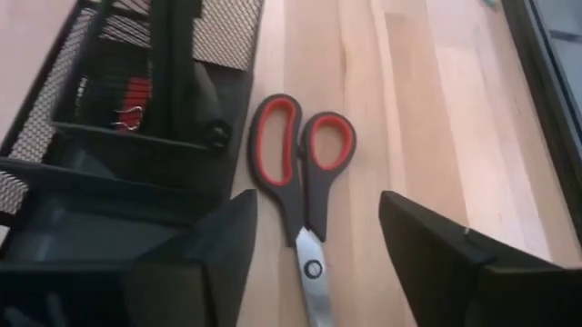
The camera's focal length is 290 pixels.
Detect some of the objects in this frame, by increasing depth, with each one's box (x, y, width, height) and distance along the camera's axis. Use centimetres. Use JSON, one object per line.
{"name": "black and red scissors", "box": [248, 94, 108, 232], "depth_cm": 18.4}
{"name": "black mesh desk organizer", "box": [502, 0, 80, 243], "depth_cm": 28.4}

